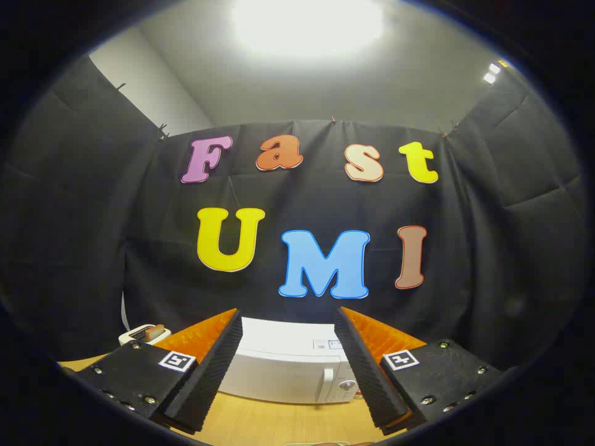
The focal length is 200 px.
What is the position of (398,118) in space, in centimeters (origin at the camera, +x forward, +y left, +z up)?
(187.6, -119.8, 143.3)

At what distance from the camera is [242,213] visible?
32.67 inches

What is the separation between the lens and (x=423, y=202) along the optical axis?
0.782 metres

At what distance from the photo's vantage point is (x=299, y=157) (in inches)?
35.47

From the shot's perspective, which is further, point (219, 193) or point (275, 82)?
point (275, 82)

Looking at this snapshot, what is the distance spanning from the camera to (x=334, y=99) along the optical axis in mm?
1845

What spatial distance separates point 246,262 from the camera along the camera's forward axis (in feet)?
2.519

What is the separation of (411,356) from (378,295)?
2.378 ft

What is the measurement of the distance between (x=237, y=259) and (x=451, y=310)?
0.987 m

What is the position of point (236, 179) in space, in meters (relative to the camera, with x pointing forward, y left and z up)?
(0.893, 0.280, 0.231)

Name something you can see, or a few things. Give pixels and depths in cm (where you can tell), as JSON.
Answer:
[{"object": "toaster", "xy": [144, 334]}, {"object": "handle", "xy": [328, 383]}, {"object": "worktop", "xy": [286, 420]}, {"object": "microwave", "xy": [286, 365], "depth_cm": 34.8}]

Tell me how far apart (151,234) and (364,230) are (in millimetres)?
963

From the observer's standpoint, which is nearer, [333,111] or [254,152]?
[254,152]

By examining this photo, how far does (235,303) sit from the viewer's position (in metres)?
0.726

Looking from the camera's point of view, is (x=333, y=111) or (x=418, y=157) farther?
(x=333, y=111)

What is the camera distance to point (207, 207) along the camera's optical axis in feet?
2.792

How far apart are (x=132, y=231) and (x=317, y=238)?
0.909m

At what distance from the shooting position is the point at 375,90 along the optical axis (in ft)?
5.255
